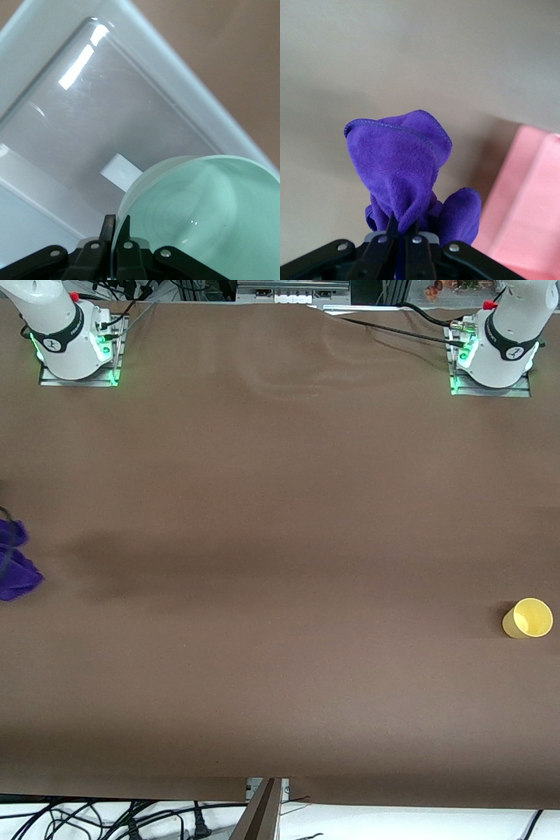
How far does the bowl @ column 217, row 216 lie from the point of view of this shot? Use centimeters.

18.4

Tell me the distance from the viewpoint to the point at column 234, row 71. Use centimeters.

26.7

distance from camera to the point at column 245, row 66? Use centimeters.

26.7

